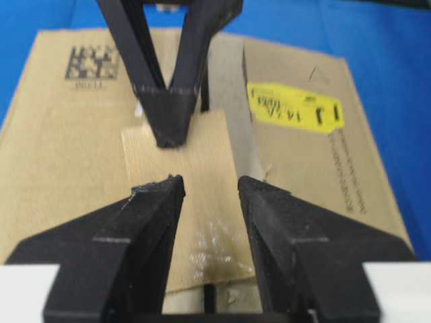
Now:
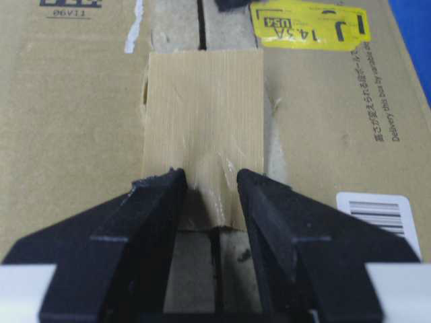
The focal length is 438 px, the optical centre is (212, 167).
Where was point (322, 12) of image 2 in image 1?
[305, 97]
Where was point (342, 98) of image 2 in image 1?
[320, 170]
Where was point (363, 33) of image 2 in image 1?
[338, 120]
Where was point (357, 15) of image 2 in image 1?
[333, 104]
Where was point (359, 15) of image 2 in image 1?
[335, 105]
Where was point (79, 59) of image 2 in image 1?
[94, 122]
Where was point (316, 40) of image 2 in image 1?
[299, 121]
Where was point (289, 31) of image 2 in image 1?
[278, 111]
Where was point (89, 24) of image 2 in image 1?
[105, 94]
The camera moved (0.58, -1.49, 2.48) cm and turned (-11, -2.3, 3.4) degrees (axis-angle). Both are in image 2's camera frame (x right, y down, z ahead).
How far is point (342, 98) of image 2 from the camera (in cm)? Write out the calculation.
In image 1: (320, 170)
Lens distortion: small
Without the rotation = (320, 170) rotated by (11, 2.3, -3.4) degrees = (339, 77)
Parallax in y = 77 − 98 = -21 px
Pixels from centre = 77 − 167 = -90 px
Depth = (focal length × move down − pixels from centre × move ahead) / parallax = (438 × (-1.49) − (-90) × 2.48) / (-21) = (-652.62 − (-223.2)) / (-21) = -429.42 / (-21) = 20.4 cm
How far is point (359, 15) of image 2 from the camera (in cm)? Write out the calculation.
In image 1: (335, 105)
Lens distortion: small
Without the rotation = (335, 105) rotated by (11, 2.3, -3.4) degrees = (354, 6)
Parallax in y = 6 − 15 = -9 px, too small to triangulate
Estimated depth ≈ 23.1 cm
